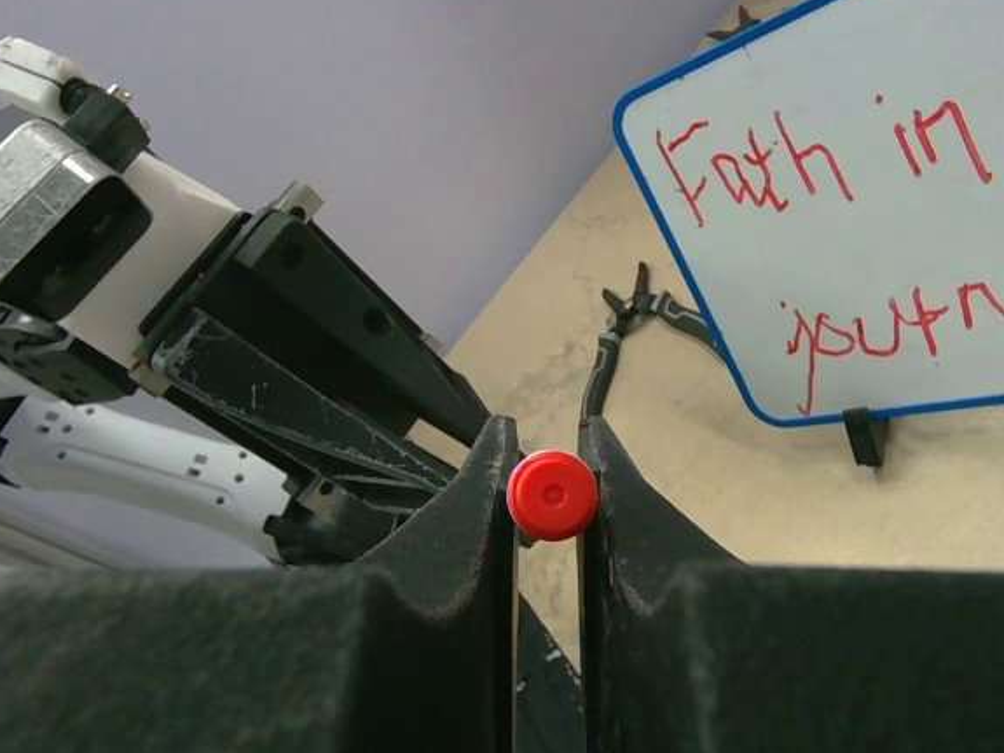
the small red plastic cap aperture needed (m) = 0.01
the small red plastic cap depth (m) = 0.09
